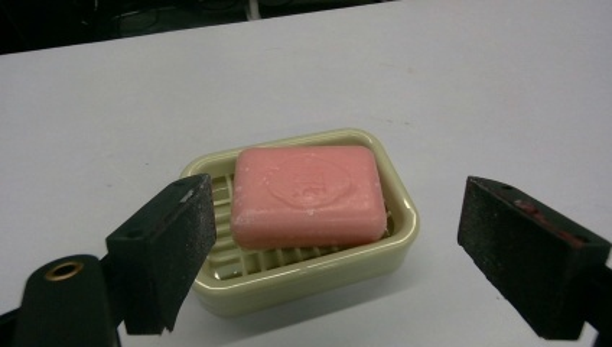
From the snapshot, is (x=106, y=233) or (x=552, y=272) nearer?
(x=552, y=272)

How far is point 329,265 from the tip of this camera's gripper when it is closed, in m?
0.05

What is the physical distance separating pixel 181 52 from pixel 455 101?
0.25 metres

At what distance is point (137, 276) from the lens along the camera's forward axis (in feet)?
0.21

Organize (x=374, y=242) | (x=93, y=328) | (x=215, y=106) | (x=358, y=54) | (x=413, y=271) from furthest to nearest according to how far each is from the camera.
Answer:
(x=358, y=54) → (x=215, y=106) → (x=413, y=271) → (x=374, y=242) → (x=93, y=328)

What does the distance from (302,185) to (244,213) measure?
3.2 cm

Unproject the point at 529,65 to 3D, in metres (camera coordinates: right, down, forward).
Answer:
(0.220, -0.105, 0.303)

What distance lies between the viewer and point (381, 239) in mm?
159

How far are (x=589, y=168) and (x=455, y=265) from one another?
14.3 centimetres

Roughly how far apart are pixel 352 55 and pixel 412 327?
23.7 centimetres

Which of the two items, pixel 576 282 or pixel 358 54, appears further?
pixel 358 54

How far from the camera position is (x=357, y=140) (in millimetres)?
196

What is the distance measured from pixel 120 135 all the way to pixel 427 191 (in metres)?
0.23

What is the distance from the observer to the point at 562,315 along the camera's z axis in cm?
6.4

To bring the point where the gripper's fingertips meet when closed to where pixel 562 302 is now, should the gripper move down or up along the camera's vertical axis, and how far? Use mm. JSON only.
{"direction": "down", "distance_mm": 20}

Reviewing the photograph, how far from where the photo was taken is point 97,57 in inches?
11.15

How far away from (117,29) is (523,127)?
1634 millimetres

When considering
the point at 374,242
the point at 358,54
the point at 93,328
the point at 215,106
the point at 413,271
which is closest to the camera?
the point at 93,328

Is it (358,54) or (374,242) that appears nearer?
(374,242)

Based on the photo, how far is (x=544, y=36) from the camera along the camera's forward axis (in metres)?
0.34

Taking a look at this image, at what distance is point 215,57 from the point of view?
0.953ft

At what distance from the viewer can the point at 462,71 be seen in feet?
0.96

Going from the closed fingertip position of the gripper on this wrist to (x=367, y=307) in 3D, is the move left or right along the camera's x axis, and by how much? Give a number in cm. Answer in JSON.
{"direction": "right", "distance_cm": 2.3}

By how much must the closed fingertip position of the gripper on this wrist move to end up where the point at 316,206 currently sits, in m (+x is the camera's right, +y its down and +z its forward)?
(-0.005, 0.009, 0.040)

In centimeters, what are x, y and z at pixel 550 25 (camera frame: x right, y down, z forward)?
(27.8, -16.6, 35.0)

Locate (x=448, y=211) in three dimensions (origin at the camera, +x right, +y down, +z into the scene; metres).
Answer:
(0.094, 0.025, 0.203)

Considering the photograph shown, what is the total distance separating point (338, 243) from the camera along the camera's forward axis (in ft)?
0.52
